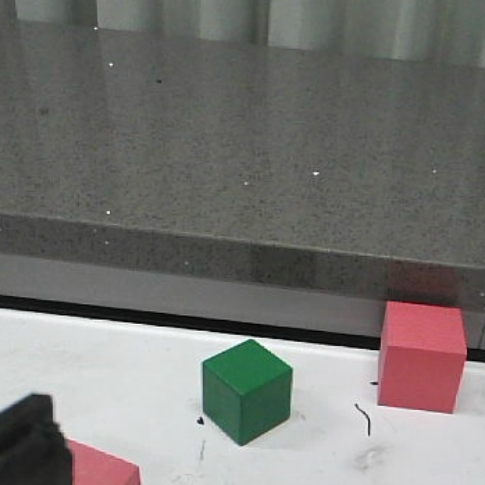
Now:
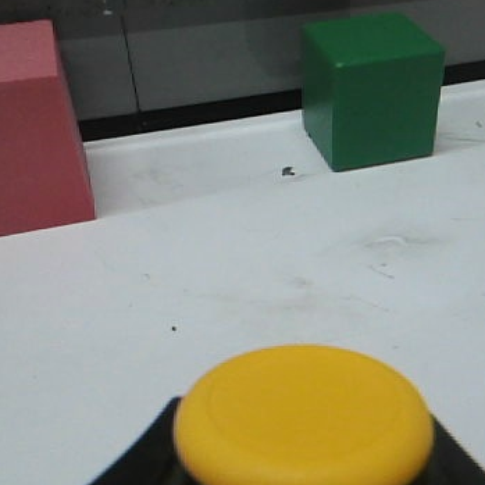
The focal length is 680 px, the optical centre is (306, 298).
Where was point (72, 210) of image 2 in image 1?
[443, 407]
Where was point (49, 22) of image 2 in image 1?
[459, 311]
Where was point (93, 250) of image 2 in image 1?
[451, 433]
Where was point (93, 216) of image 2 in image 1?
[451, 412]
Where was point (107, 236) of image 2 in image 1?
[458, 427]
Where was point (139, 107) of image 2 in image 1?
[479, 346]
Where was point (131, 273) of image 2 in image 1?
[469, 453]
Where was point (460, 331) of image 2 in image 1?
out of view
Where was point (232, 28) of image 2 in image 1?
out of view
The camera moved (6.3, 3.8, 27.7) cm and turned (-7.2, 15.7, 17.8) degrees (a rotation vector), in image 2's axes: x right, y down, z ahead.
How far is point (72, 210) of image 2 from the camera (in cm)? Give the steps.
In image 1: (443, 407)
Lens distortion: small
Corrected for the turn = (443, 407) rotated by (7.2, -15.7, -17.8) degrees = (270, 303)
Parallax in x = 270 − 72 = 198 px
Pixels from centre = 270 − 306 = -36 px
Depth = (focal length × move right − pixels from centre × move ahead) / parallax = (680 × 6.3 − (-36) × 27.7) / 198 = (4284 − (-997.2)) / 198 = 5281.2 / 198 = 26.7 cm
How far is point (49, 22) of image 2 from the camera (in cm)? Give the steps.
In image 1: (459, 311)
Lens distortion: small
Corrected for the turn = (459, 311) rotated by (7.2, -15.7, -17.8) degrees = (257, 209)
Parallax in x = 257 − 49 = 208 px
Pixels from centre = 257 − 306 = -49 px
Depth = (focal length × move right − pixels from centre × move ahead) / parallax = (680 × 6.3 − (-49) × 27.7) / 208 = (4284 − (-1357.3)) / 208 = 5641.3 / 208 = 27.1 cm
